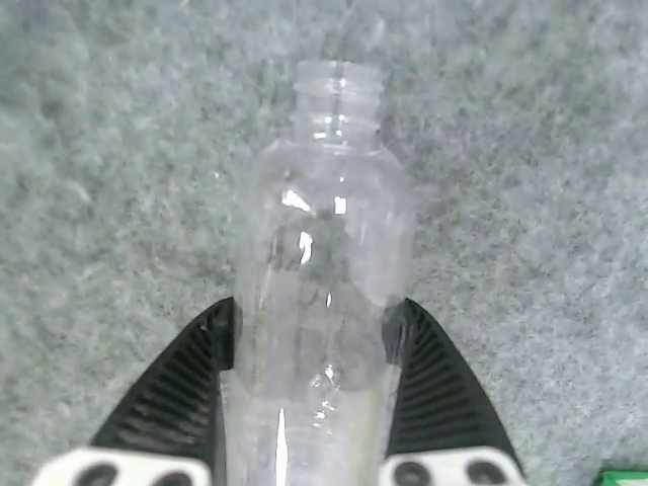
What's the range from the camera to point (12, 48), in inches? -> 4.1 inches
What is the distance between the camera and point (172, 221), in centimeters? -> 12.4 centimeters
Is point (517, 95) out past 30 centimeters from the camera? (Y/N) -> N
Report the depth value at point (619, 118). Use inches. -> 5.2 inches
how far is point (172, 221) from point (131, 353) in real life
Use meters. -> 0.041 meters
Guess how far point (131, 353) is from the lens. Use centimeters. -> 13.2 centimeters
